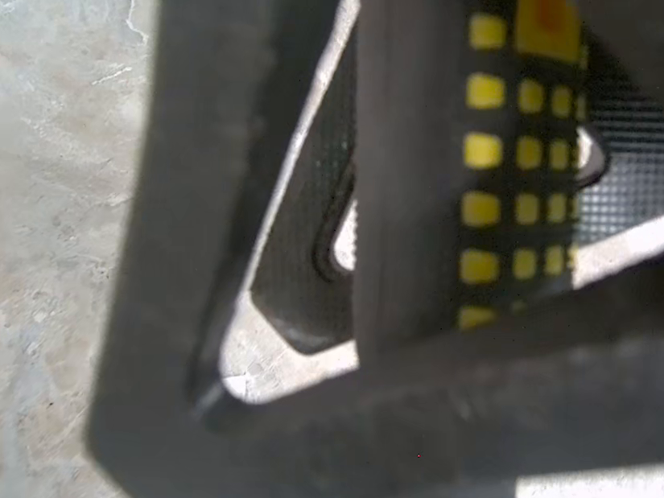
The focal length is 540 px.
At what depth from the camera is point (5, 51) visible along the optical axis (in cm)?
40.9

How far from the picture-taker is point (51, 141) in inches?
14.98

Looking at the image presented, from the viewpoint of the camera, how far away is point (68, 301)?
1.113ft

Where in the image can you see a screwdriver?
(480,153)

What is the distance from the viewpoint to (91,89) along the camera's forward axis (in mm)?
395

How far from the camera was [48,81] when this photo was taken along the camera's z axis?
1.307 feet

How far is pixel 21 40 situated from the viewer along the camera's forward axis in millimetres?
413

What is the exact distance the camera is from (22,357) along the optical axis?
0.329 metres

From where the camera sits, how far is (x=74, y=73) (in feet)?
1.313
